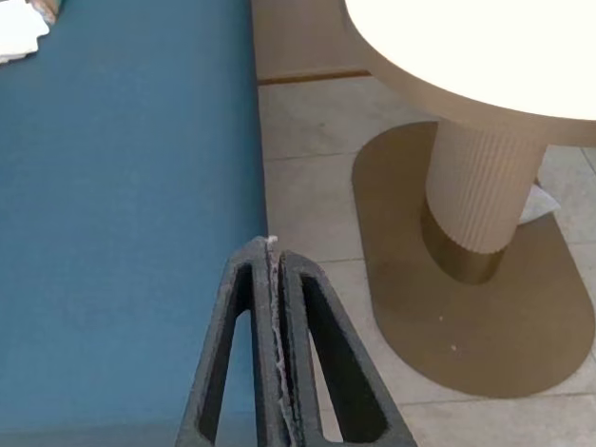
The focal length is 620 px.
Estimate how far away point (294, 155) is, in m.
1.478
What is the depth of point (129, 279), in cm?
66.4
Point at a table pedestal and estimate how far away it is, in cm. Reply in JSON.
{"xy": [483, 309], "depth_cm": 115.7}
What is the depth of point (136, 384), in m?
0.581
